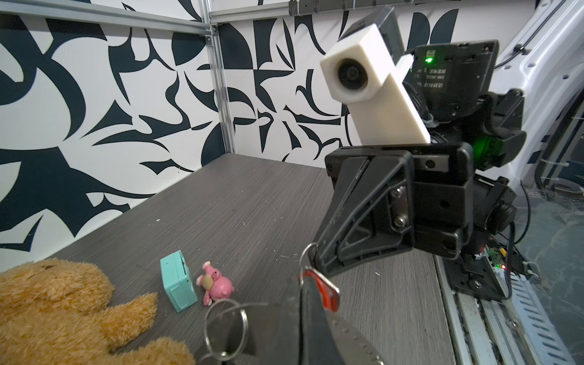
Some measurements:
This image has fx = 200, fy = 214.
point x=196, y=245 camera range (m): 0.422
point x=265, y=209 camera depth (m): 0.521
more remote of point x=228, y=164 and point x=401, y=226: point x=228, y=164
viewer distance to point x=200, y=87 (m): 0.735
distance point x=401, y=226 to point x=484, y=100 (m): 0.151
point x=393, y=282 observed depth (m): 0.348
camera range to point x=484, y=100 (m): 0.191
